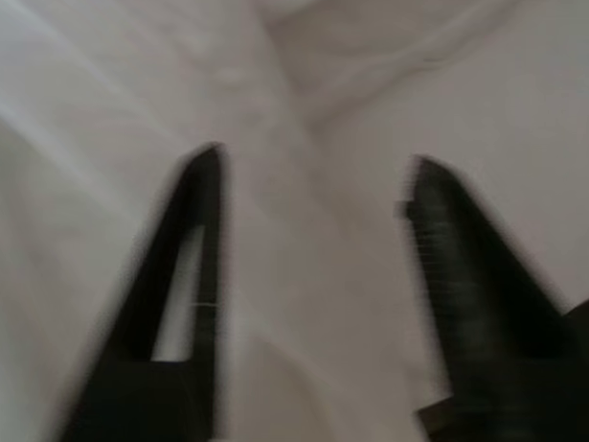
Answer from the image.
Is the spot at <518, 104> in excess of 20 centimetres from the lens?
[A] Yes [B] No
A

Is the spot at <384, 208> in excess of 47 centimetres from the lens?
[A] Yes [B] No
B

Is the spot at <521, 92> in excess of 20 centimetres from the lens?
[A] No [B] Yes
B

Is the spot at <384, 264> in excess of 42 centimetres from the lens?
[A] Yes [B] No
B

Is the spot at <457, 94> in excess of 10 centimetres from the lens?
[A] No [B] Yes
B

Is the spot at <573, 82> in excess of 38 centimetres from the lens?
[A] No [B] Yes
A

